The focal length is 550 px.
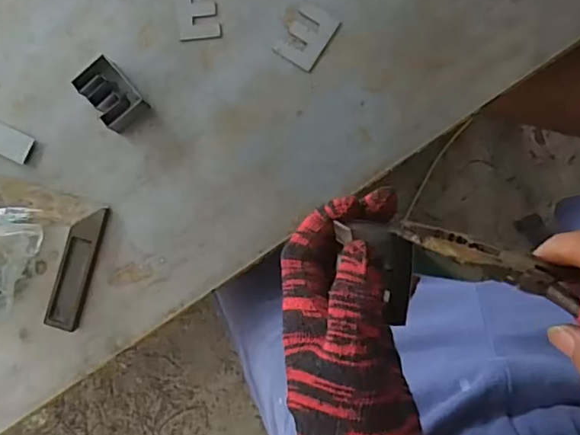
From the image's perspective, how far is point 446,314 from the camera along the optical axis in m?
0.466

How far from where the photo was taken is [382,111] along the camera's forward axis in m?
0.478

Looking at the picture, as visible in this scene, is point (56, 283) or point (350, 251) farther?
point (56, 283)

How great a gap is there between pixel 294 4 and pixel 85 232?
0.272 m

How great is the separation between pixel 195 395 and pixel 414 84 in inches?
37.90

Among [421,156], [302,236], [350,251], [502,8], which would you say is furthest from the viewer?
[421,156]

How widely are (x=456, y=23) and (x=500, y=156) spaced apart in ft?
2.655

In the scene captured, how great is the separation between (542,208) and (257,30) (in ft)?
3.101

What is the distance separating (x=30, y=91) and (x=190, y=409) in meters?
0.916

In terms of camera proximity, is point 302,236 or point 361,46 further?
point 361,46

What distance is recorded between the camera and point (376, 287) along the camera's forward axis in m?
0.278

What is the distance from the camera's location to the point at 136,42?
48.5 cm

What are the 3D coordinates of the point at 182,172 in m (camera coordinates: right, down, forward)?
(-0.095, -0.040, 0.482)

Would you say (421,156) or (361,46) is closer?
(361,46)

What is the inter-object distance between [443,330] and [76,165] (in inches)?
13.66

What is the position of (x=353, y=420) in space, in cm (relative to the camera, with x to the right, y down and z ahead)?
(2.9, 9.3, 25.9)

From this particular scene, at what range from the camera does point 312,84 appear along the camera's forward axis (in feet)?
1.564

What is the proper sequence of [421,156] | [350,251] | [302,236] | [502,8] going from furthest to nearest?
1. [421,156]
2. [502,8]
3. [302,236]
4. [350,251]

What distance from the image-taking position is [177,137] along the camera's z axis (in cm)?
48.3

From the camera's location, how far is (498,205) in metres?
1.228

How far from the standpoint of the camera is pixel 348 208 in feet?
1.018

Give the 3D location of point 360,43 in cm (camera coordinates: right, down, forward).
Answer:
(6.1, -15.1, 47.4)

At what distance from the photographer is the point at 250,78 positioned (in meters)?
0.482
